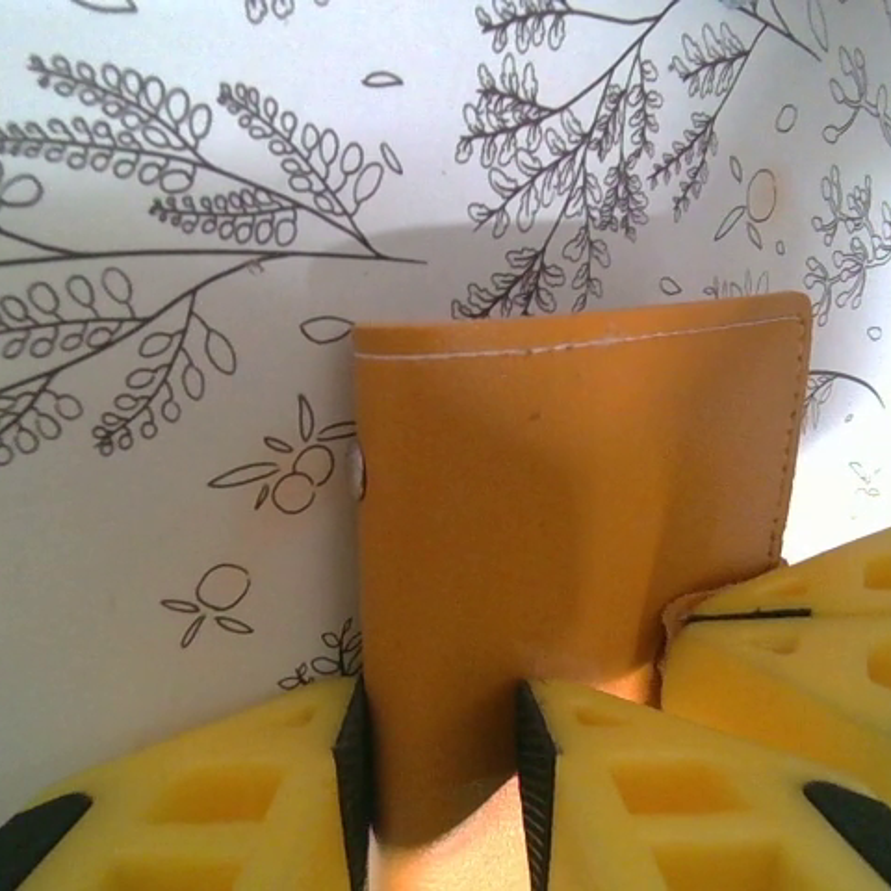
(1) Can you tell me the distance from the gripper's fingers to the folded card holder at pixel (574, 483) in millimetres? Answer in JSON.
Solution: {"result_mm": 34}
